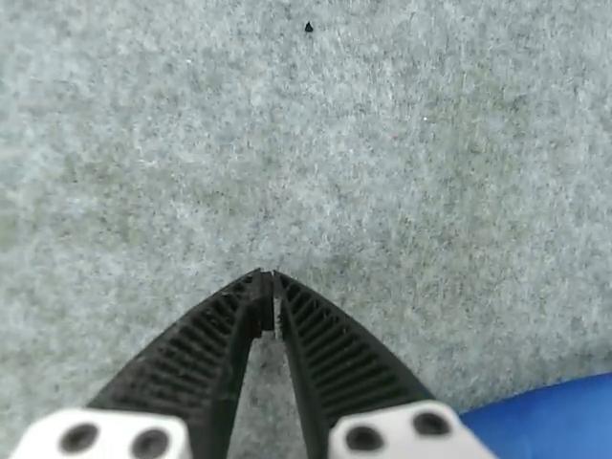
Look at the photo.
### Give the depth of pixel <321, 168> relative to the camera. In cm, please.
14.7 centimetres.

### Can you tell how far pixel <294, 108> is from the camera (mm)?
146 millimetres.

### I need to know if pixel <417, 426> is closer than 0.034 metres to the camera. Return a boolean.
False

